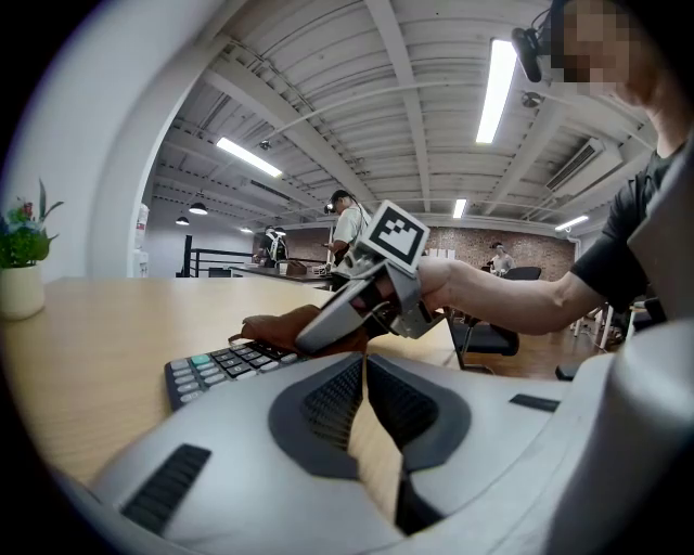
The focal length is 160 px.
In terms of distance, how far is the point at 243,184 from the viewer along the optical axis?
3.402 m

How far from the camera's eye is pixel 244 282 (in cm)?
68.8

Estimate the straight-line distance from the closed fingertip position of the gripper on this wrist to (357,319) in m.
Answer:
0.051

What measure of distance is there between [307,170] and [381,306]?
13.206 feet

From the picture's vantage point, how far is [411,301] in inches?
6.32

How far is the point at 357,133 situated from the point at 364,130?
6.02 inches

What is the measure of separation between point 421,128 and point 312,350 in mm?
2624

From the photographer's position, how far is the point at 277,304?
41.6cm

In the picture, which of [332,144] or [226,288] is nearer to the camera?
[226,288]

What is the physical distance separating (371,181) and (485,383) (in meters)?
4.241

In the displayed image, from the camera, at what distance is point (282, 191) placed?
3.752 m

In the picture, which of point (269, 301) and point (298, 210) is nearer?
point (269, 301)

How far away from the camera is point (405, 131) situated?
201.9 centimetres

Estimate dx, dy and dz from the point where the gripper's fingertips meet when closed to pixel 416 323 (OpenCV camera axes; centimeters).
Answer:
(5.9, 0.7, 7.2)

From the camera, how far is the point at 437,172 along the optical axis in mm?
2878

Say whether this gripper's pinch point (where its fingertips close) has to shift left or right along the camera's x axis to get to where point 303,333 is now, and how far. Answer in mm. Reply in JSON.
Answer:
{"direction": "left", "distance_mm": 65}

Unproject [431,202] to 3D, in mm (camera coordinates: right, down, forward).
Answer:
(1912, -1890, 4011)

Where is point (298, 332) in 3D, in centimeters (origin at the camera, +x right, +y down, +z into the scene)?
(-6.6, 6.5, 16.5)

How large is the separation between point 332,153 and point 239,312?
3264 millimetres

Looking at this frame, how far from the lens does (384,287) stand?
16.8 centimetres

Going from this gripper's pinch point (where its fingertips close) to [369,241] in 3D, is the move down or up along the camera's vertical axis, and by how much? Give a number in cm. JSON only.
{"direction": "up", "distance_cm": 8.4}

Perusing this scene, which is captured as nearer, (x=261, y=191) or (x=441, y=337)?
(x=441, y=337)

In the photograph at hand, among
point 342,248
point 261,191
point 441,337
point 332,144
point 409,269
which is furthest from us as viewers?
point 261,191

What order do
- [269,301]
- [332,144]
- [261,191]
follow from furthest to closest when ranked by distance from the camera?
[261,191] → [332,144] → [269,301]

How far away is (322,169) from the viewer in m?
3.188

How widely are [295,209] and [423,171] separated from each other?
3.819 m

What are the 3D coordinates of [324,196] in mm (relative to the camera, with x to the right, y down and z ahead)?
(-1022, -2207, 4465)
